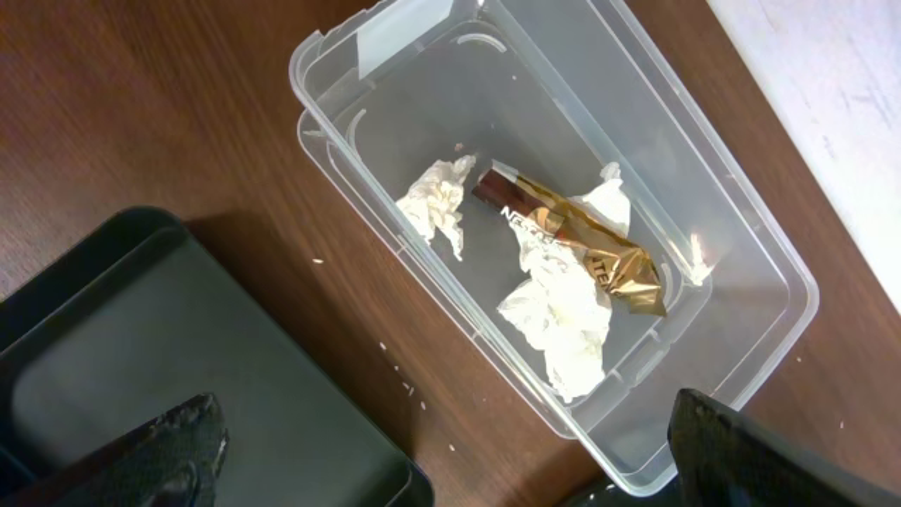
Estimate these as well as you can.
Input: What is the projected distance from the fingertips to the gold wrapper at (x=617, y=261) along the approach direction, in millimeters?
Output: Close to 222 mm.
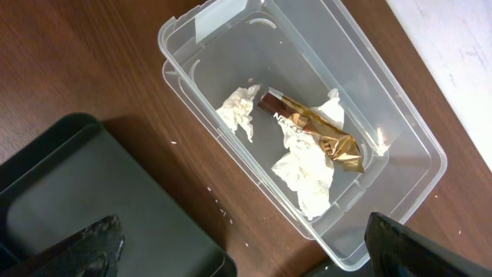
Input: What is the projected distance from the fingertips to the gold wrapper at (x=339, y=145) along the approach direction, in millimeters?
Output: Close to 222 mm.
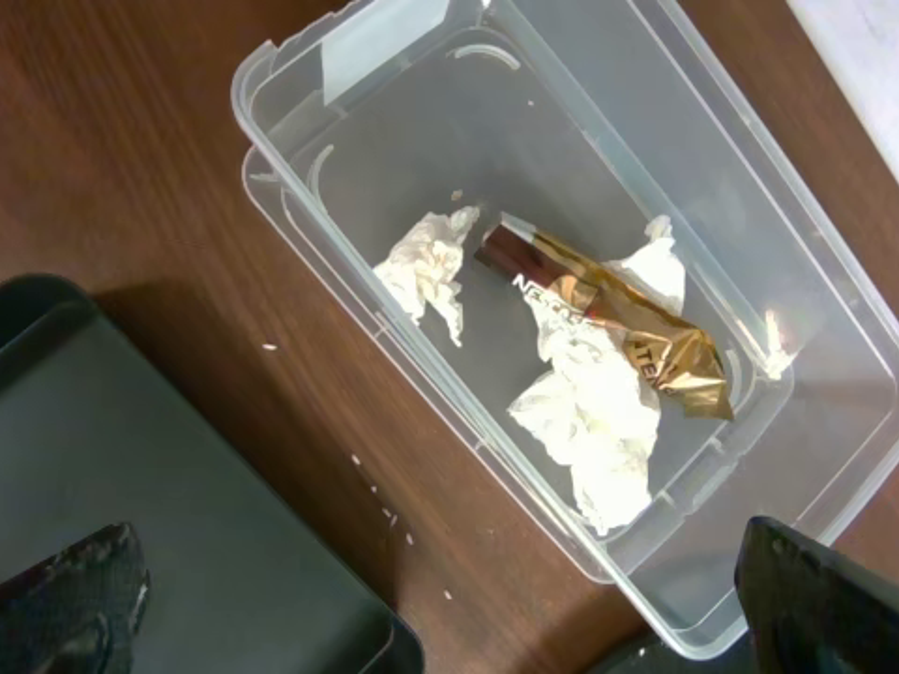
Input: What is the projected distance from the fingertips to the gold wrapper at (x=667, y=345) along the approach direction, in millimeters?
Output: Close to 223 mm.
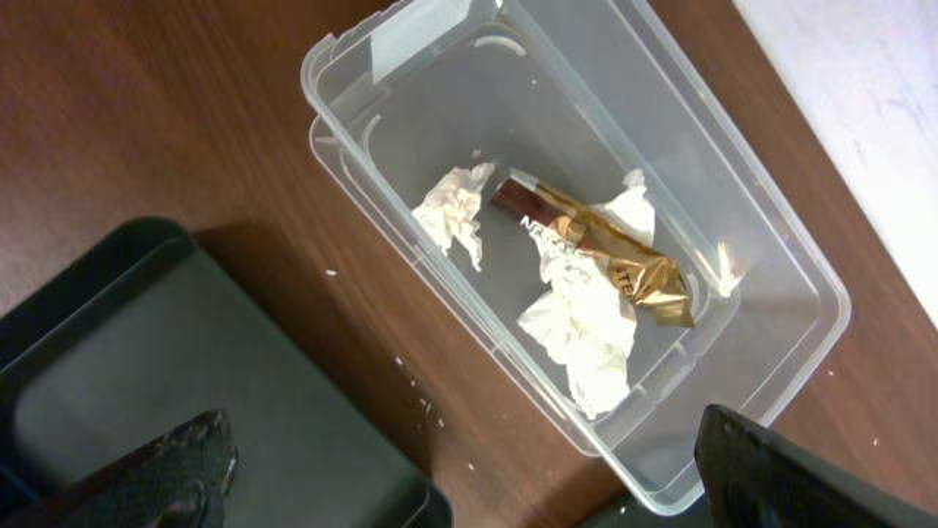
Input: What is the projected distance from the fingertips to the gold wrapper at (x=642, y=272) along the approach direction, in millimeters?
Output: Close to 224 mm.
